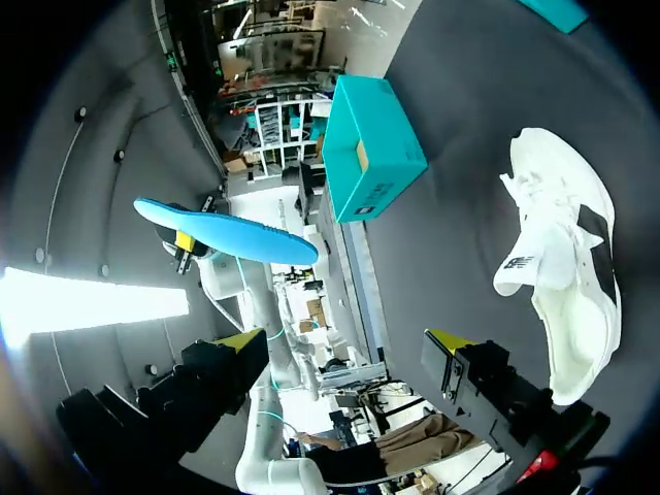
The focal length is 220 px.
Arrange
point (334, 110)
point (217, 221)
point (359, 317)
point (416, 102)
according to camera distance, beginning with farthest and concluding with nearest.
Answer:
point (359, 317) > point (334, 110) > point (416, 102) > point (217, 221)

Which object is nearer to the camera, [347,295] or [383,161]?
[383,161]

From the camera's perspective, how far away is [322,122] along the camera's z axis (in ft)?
11.308

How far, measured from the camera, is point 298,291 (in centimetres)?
442.0

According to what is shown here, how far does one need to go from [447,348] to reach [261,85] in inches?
138.87

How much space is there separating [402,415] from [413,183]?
367.2cm

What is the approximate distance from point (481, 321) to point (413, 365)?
0.407m

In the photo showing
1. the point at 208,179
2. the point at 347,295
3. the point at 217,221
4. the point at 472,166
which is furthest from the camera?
the point at 208,179

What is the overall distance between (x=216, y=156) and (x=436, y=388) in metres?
5.265

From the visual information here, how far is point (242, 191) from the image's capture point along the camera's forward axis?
15.120 feet

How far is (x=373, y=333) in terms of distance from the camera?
4.095 feet

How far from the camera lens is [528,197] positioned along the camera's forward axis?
0.143 m

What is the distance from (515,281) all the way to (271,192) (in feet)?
16.785

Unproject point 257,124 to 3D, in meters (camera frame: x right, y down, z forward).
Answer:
(-1.428, -2.084, 2.825)

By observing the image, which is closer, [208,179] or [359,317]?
[359,317]

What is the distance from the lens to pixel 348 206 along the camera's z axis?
0.585m

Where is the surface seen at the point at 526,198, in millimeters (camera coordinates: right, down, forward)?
(168, -52, 145)

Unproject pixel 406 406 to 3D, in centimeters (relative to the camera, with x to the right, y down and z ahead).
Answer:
(51.6, 130.1, 146.0)

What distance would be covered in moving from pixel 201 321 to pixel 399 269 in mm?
4554

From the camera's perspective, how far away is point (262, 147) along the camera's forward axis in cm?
350.6

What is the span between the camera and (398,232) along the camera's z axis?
0.607 m

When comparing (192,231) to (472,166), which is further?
(472,166)

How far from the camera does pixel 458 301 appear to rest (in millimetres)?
397
